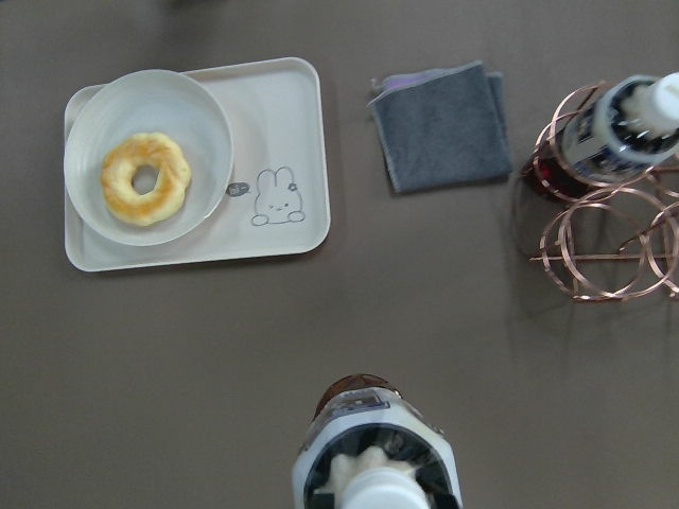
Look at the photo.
The width of the bowl is 19.5 cm.
